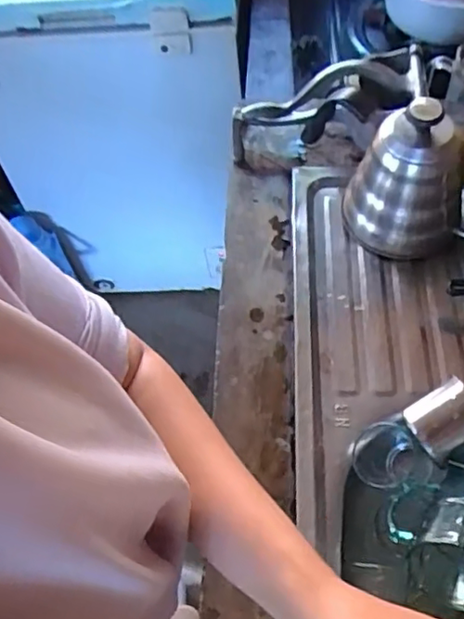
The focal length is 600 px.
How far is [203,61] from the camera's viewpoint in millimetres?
1235

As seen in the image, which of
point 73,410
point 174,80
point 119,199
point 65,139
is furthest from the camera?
point 119,199

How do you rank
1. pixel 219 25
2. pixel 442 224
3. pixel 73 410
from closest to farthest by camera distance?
pixel 73 410, pixel 442 224, pixel 219 25

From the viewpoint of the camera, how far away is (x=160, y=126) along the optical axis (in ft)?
4.61

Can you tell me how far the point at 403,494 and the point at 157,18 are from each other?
999 millimetres

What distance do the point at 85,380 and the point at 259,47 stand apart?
1.04 m

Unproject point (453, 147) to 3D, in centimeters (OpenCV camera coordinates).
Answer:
(22.6, -16.4, 61.9)

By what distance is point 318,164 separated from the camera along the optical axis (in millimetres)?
816

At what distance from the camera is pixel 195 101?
1.32 m

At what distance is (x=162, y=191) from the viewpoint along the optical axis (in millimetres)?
1552

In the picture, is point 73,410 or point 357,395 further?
point 357,395

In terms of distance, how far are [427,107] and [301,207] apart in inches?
8.00

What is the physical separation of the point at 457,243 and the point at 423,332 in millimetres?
115

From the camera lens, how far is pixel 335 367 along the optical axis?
62.3cm

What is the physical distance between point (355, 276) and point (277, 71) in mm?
577

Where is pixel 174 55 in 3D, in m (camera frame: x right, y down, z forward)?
(-0.111, -0.495, 1.234)

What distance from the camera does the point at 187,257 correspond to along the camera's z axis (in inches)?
66.57

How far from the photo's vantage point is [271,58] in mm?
1154

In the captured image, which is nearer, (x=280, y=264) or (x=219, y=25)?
(x=280, y=264)

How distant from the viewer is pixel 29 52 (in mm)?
1251

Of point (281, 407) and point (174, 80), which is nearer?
point (281, 407)

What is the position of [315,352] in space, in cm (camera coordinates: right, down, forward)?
(9.0, 4.6, 63.7)

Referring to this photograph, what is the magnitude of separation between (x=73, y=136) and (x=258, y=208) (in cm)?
82.7
